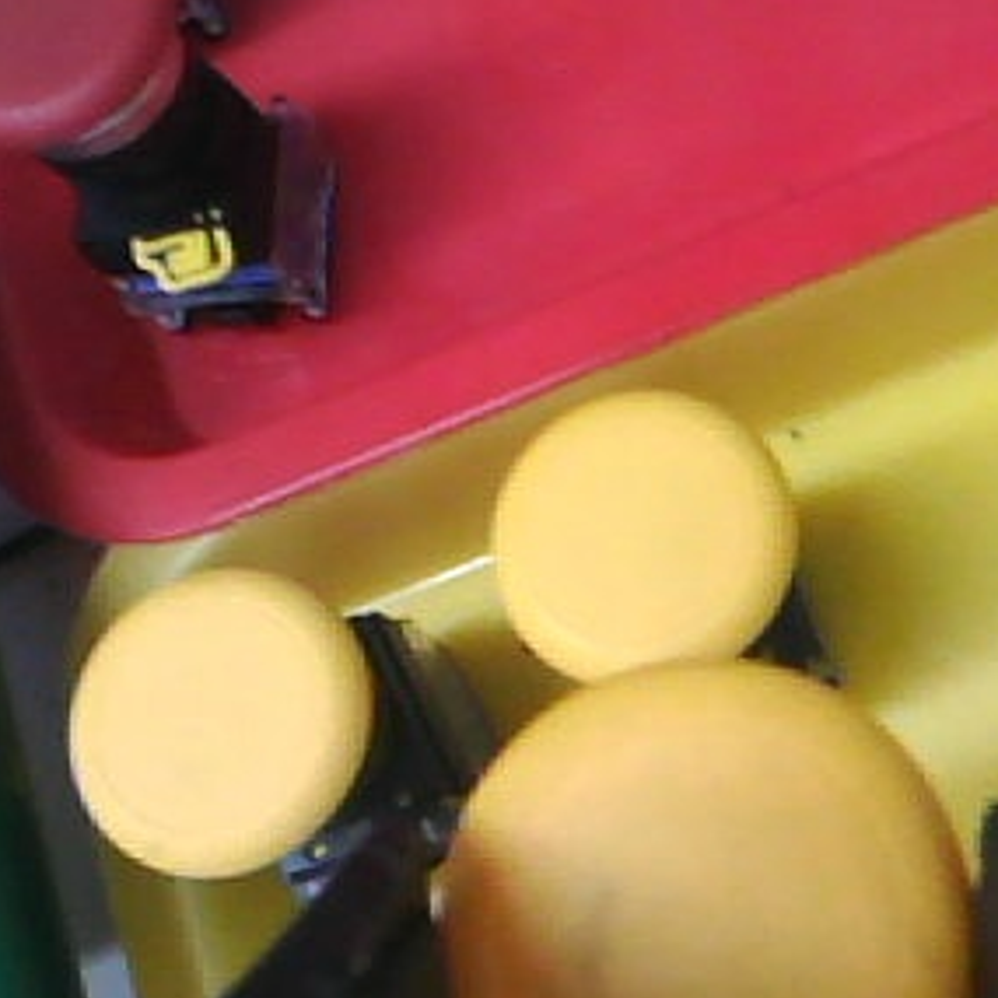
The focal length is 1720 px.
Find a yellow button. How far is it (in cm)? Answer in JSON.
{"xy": [222, 712], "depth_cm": 21.2}
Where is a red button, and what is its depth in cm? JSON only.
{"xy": [50, 33], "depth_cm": 24.1}
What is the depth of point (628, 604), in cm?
20.8
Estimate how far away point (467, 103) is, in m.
0.31
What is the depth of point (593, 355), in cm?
26.3
